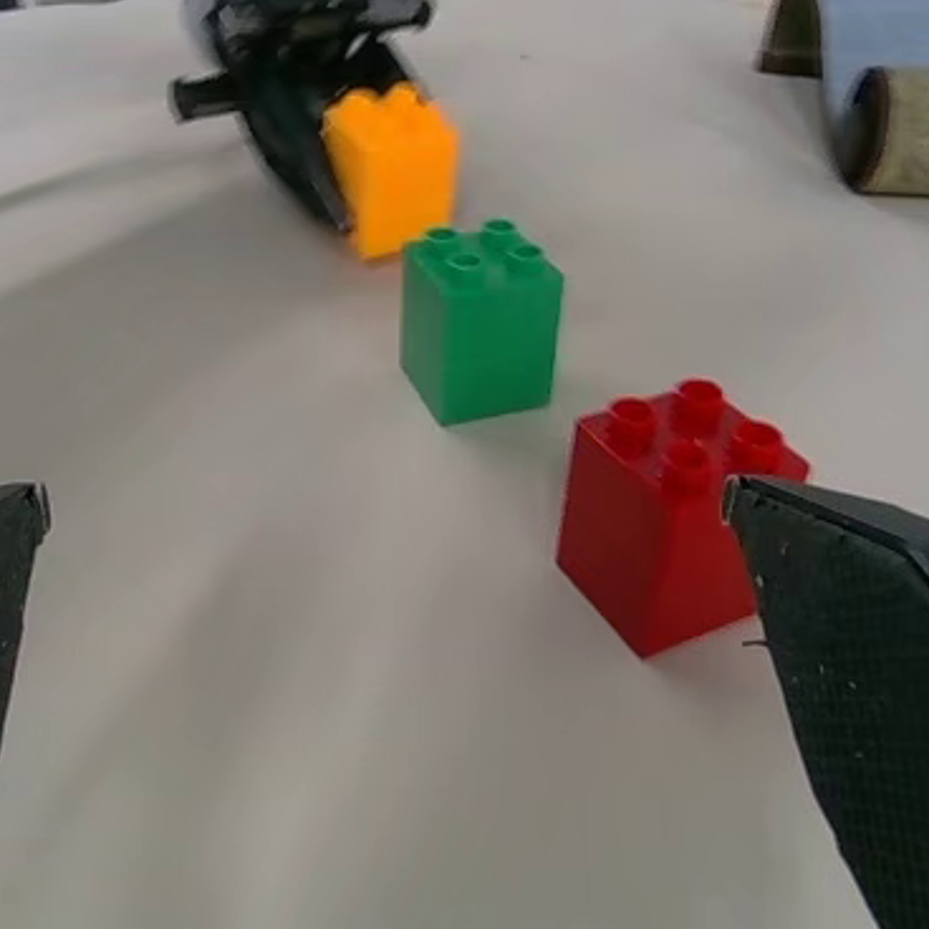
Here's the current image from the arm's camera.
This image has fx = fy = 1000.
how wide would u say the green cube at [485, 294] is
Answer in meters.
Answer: 0.040 m
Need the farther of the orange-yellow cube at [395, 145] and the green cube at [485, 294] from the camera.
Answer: the orange-yellow cube
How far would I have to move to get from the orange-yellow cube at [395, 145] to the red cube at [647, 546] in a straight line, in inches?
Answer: 6.6 in
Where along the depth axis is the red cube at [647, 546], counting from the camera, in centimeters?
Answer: 17.9 cm
